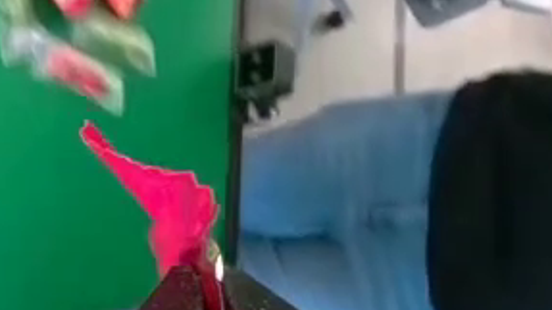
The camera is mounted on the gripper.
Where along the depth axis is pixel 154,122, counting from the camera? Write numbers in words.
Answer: forty-eight centimetres
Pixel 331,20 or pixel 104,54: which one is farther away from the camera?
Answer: pixel 331,20
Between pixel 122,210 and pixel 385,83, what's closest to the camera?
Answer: pixel 122,210
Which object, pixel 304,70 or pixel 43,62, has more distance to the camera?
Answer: pixel 304,70
